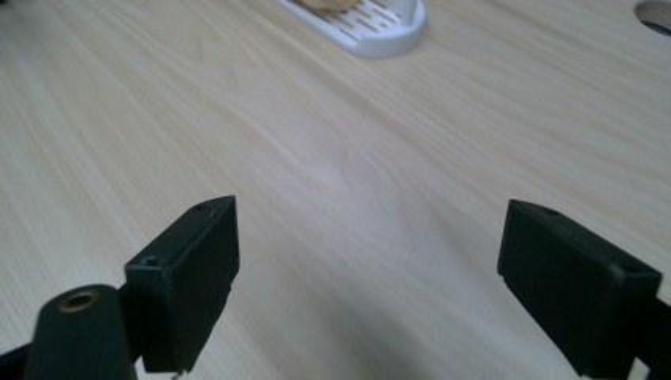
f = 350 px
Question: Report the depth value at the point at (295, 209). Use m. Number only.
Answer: 0.175

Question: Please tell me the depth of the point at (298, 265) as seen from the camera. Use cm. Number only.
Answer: 16.0

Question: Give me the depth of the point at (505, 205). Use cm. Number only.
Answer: 17.9

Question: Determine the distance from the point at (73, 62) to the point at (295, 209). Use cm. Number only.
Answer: 19.1

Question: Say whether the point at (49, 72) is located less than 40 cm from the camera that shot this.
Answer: Yes

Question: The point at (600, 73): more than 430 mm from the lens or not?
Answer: No

